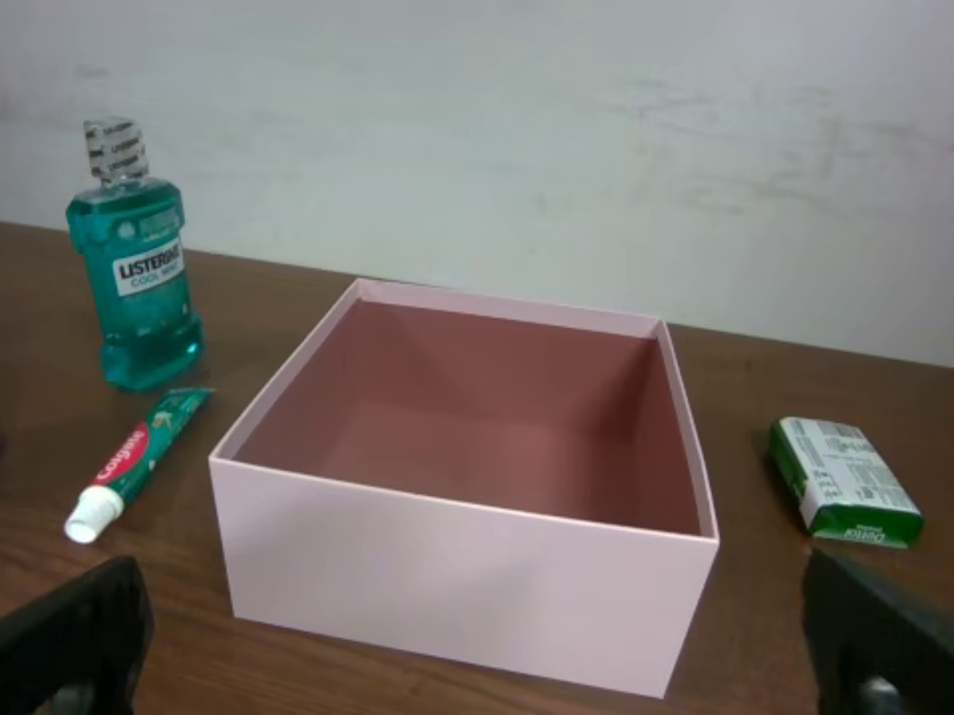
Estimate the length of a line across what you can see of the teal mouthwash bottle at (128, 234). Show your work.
Physical size ≈ 17.8 cm
Opposite edges: (107, 117), (156, 383)
Size in the image = √((156 - 107)² + (383 - 117)²) = 270 px
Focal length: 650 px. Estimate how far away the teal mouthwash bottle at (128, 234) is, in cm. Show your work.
Depth = focal length · physical size / size in the image = 650 · 17.8 / 270 = 42.9 cm
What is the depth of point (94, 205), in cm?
39.3
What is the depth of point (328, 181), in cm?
63.0
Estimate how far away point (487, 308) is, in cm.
40.4
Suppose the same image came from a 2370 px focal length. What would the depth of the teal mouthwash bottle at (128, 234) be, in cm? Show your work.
Depth = focal length · physical size / size in the image = 2370 · 17.8 / 270 = 156.2 cm
